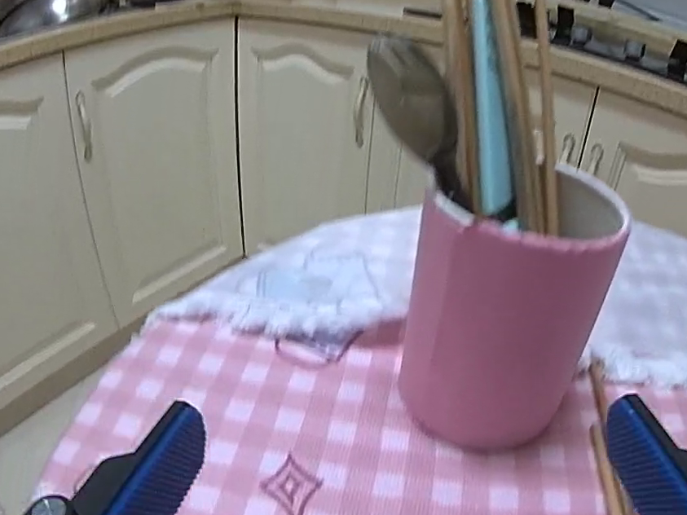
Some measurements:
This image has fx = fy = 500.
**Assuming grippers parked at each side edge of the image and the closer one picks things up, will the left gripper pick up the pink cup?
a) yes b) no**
b

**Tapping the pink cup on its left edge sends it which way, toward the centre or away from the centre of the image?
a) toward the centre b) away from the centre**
b

